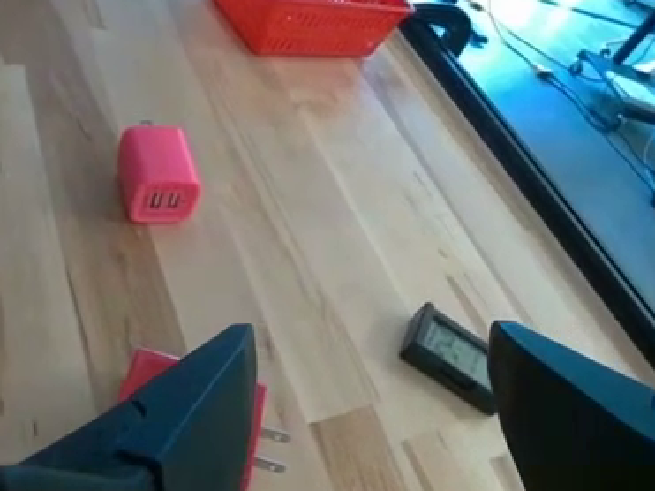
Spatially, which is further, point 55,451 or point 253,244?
point 253,244

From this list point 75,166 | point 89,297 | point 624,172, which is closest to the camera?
point 89,297

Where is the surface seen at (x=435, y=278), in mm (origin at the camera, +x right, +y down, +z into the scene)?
(69, 21, 369)

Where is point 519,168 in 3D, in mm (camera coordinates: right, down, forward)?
(165, -66, 490)

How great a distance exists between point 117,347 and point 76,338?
0.056ft

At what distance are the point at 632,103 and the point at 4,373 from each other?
11.262 ft

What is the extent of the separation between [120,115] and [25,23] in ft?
0.304

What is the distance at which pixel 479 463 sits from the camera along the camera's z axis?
292mm

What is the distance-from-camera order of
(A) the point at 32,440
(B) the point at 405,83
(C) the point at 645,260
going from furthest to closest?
(C) the point at 645,260
(B) the point at 405,83
(A) the point at 32,440

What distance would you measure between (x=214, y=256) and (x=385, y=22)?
0.288 metres

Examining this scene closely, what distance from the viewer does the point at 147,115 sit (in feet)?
1.160

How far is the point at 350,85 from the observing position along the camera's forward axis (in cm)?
48.0

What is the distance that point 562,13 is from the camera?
12.823 ft

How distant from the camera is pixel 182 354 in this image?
262 millimetres

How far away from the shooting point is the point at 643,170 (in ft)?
9.423

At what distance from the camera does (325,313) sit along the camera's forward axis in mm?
313

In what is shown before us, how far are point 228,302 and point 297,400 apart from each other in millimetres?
60

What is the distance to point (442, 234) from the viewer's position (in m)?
0.403

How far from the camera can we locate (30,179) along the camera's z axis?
11.32 inches

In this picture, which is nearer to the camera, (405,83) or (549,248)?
(549,248)

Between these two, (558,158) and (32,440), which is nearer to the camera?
(32,440)

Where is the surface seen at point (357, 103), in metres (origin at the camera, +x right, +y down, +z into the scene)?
(0.025, -0.116, 0.468)

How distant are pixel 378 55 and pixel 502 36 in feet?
9.952
